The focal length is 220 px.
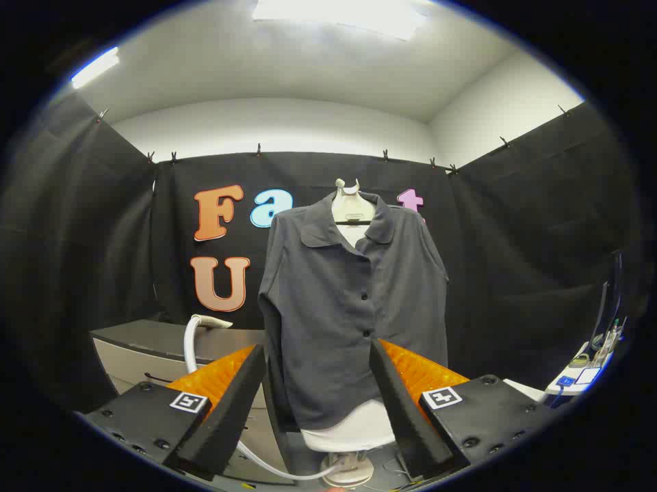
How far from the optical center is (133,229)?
855 millimetres

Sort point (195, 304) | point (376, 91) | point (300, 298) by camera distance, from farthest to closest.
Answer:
point (376, 91), point (195, 304), point (300, 298)

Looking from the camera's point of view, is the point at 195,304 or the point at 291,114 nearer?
the point at 195,304

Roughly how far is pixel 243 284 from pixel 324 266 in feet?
2.421

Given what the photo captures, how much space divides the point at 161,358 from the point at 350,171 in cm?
134.4

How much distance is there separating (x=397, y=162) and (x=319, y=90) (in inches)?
63.33

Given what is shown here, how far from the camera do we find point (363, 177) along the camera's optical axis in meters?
1.278

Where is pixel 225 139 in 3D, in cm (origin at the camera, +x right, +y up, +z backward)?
(-94.8, 117.1, -172.2)

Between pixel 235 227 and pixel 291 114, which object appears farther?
pixel 291 114

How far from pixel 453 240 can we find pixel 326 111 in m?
2.018

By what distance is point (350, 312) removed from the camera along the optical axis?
18.97 inches

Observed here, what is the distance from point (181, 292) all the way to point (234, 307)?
0.334 meters

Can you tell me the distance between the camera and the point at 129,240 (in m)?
0.812

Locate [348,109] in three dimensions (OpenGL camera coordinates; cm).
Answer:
(24.8, 183.4, -215.6)

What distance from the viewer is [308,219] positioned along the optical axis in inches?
21.42

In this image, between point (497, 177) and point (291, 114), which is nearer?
point (497, 177)

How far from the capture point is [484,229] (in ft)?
3.804

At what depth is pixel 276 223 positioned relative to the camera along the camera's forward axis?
0.544 m

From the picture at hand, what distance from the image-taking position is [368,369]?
0.439m

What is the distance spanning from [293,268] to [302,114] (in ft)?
7.385

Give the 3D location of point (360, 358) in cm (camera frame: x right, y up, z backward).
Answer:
(7.5, -29.2, -44.6)

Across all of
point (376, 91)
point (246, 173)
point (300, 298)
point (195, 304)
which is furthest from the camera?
point (376, 91)

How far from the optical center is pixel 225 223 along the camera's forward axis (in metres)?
1.104
